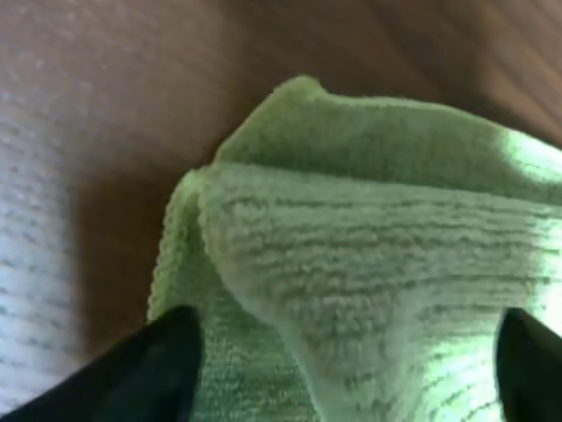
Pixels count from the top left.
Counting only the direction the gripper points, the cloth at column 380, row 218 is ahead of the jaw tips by 1 in.
